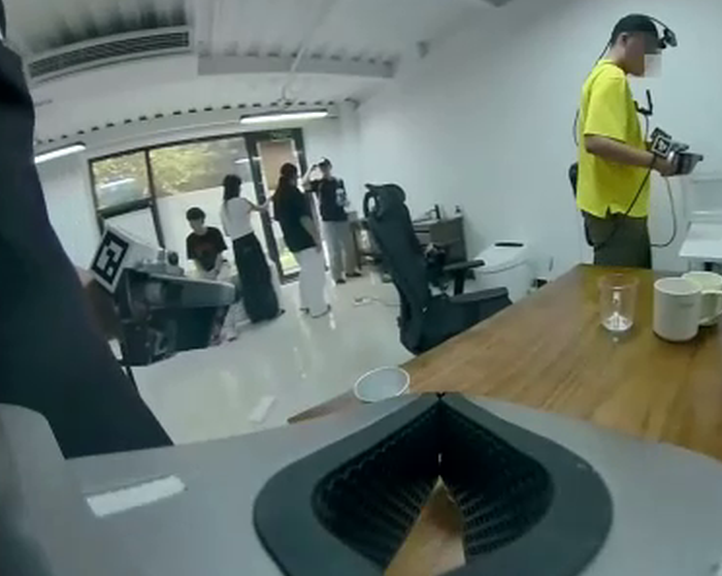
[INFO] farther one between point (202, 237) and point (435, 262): point (202, 237)
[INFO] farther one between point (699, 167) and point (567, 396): point (699, 167)
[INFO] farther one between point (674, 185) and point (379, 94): point (379, 94)
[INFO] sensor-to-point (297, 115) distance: 3.7 m
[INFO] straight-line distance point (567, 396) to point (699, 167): 1.9 m
